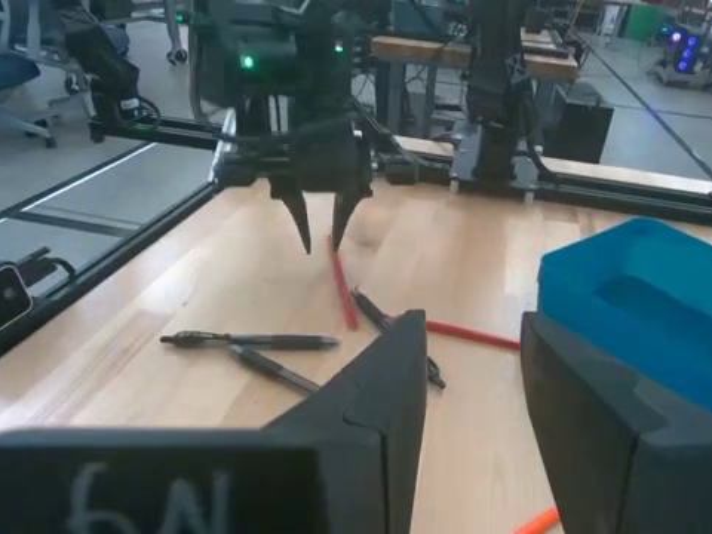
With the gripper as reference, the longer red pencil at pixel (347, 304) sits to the left.
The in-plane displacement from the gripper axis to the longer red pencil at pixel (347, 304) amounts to 3.3 inches left and 5.4 inches down.
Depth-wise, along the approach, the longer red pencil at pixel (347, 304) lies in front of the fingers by 12.4 inches.
